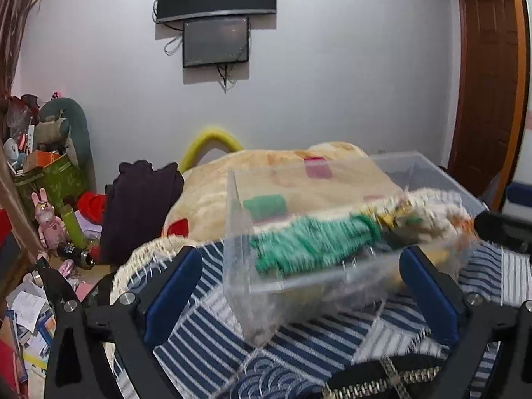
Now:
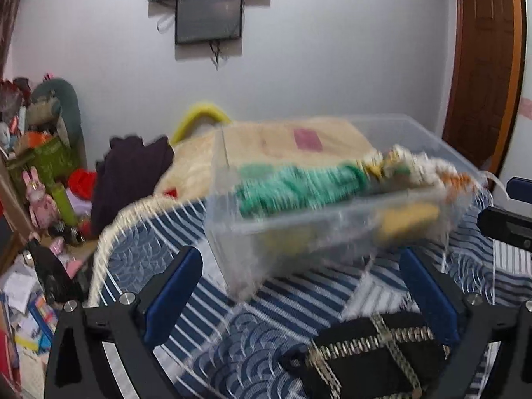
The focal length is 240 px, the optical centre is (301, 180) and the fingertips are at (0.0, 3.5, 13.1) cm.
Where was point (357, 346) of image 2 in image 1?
[367, 388]
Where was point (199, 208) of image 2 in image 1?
[213, 251]
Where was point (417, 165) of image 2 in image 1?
[428, 212]
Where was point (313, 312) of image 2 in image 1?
[327, 356]
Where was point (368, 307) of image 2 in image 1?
[378, 351]
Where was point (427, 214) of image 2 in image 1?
[437, 258]
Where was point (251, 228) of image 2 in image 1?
[268, 289]
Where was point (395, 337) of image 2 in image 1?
[402, 379]
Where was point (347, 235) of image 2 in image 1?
[360, 285]
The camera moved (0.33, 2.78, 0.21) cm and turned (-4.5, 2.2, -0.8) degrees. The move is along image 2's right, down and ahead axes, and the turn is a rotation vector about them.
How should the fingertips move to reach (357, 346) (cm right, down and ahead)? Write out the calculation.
Match in image 1: (367, 388)
Lens distortion: too large to triangulate
Depth ~ 12.1 cm
Right of the camera ~ 3.5 cm
Down from the camera ~ 10.4 cm
Offset = (right, down, depth) - fingertips = (3.5, 10.4, 12.1) - (0.0, 3.5, 13.1) = (3.5, 6.9, -1.0) cm
Between the fingers? no
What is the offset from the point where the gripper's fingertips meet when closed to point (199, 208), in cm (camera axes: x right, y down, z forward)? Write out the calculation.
Match in image 1: (213, 251)
Lens distortion: too large to triangulate
Depth ~ 24.9 cm
Right of the camera ~ -11.4 cm
Down from the camera ~ 3.1 cm
Offset = (right, down, depth) - fingertips = (-11.4, 3.1, 24.9) - (0.0, 3.5, 13.1) = (-11.4, -0.4, 11.8) cm
Between the fingers? no
